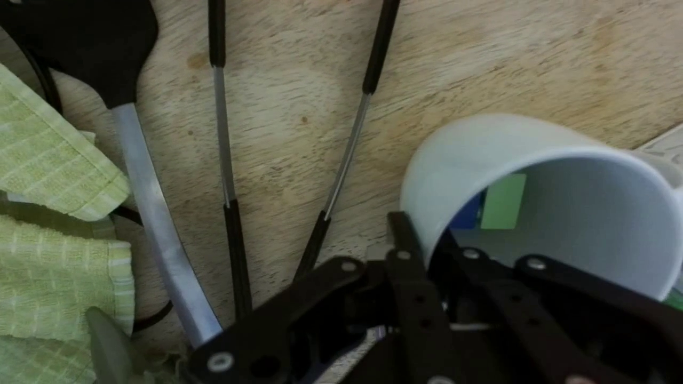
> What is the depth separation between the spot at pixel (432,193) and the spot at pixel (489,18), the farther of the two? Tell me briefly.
The gap is 6.3 centimeters.
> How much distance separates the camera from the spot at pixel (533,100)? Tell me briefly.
About 23.3 centimeters from the camera.
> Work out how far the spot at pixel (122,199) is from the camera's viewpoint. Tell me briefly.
It's roughly 21.0 centimeters from the lens.
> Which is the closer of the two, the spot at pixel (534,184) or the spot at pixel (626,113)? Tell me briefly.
The spot at pixel (534,184) is in front.
